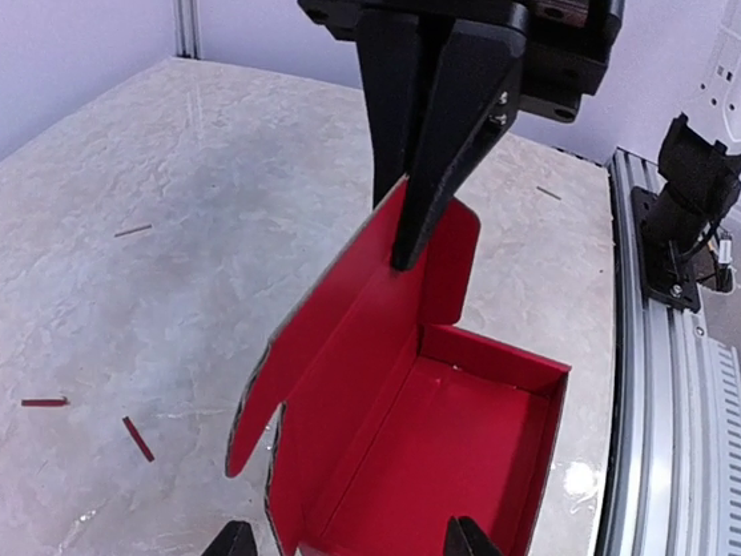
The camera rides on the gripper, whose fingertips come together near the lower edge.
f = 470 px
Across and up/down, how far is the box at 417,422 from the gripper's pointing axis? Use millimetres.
33 millimetres to the right and 51 millimetres down
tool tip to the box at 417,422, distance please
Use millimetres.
118 millimetres
